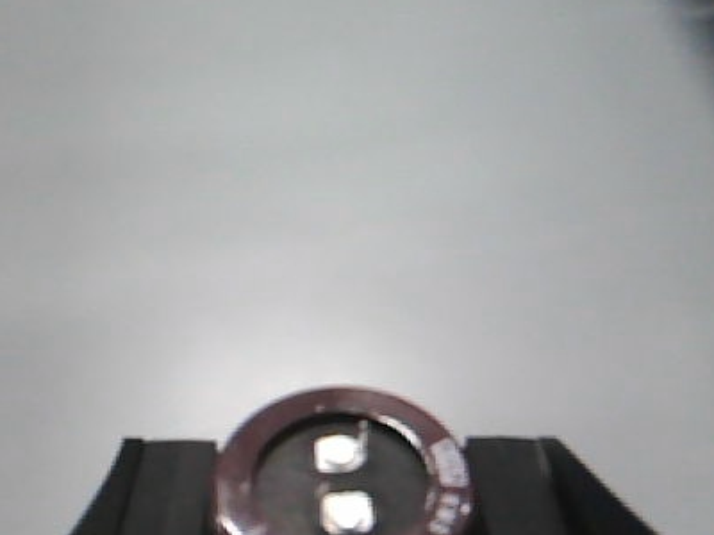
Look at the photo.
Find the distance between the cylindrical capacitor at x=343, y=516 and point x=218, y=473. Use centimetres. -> The distance is about 1.7 centimetres.
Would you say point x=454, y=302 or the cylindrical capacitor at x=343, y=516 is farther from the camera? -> Point x=454, y=302 sits farther back.
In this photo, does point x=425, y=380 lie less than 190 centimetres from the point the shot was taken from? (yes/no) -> Yes
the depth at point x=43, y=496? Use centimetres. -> That's 120.2 centimetres.
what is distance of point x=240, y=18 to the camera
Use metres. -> Looks like 1.793 metres.
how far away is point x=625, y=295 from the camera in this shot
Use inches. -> Somewhere near 54.0 inches.
